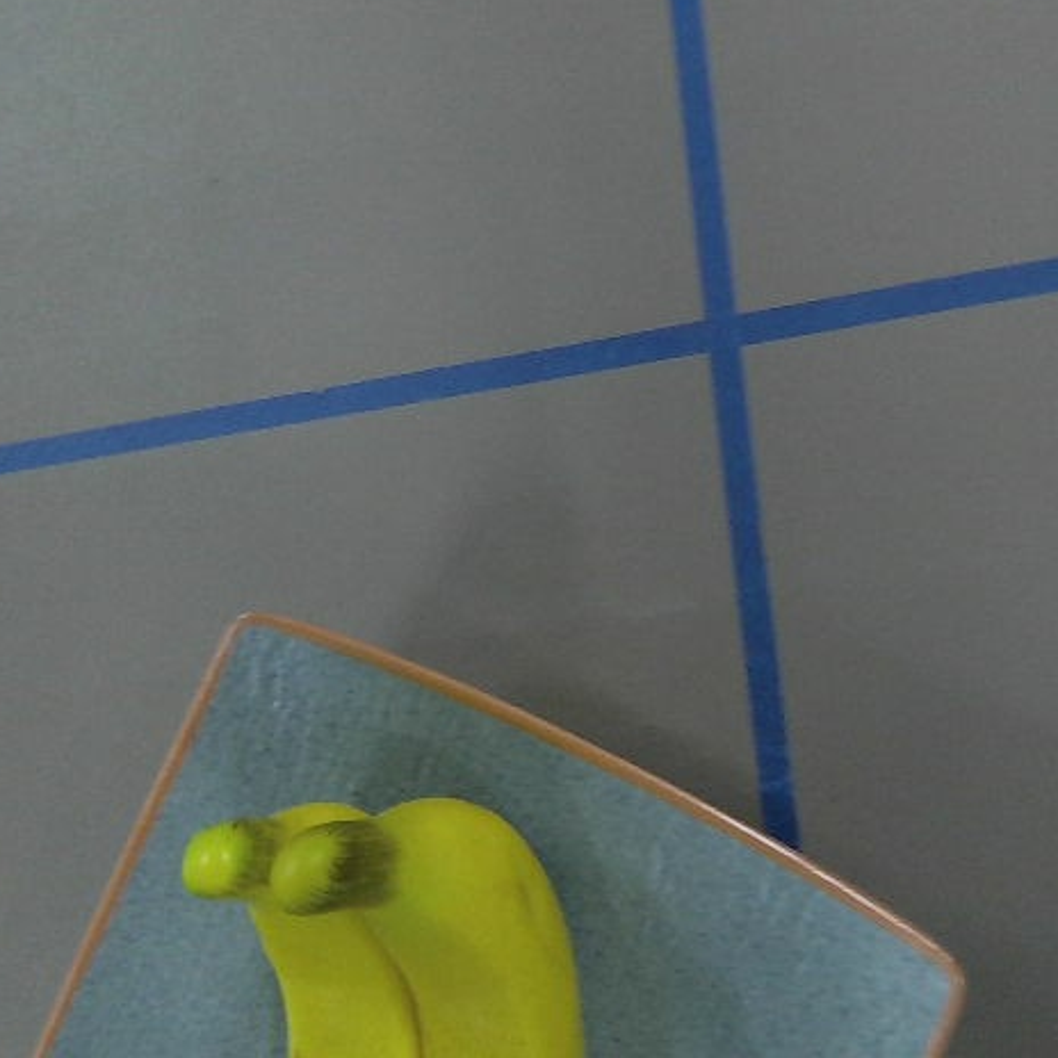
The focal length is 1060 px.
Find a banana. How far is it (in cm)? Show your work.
Pixel: (441, 876)
Opposite edges: (404, 978), (535, 854)
Span in pixels = √((535 − 404)² + (978 − 854)²) = 180 px
True span ≈ 4.2 cm
Distance from the camera = focal length × true span ÷ span in pixels = 1060 × 4.2 ÷ 180 = 24.7 cm
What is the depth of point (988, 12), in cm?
32.1
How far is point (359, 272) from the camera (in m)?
0.351
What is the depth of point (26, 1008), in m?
0.356
